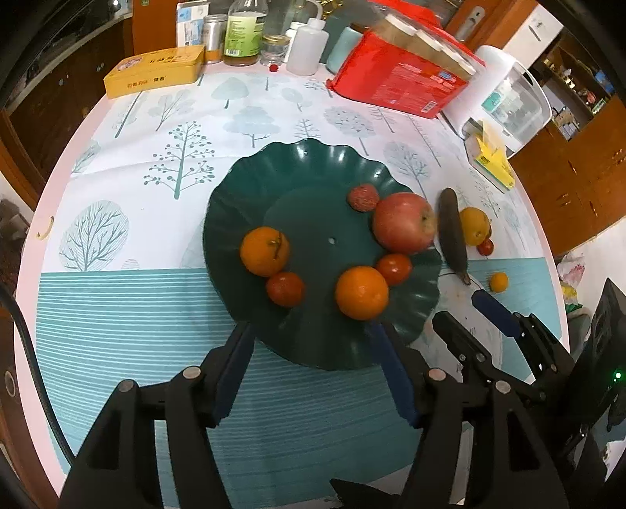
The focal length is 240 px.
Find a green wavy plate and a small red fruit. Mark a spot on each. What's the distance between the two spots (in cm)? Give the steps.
Green wavy plate: pixel (294, 188), depth ≈ 24.6 cm
Small red fruit: pixel (364, 198), depth ≈ 23.9 cm
Gap across the image ≈ 7.4 cm
Depth gap = 24.6 - 23.9 = 0.7 cm
Distance = √(gap across the image² + depth gap²) = √(7.4² + 0.7²) = 7.4 cm
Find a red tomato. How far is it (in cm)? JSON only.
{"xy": [396, 266], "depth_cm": 21.3}
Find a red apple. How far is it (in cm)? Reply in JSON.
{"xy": [405, 221], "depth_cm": 20.7}
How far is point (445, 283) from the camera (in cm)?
27.0
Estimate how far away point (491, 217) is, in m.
0.372
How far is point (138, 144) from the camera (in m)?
0.219
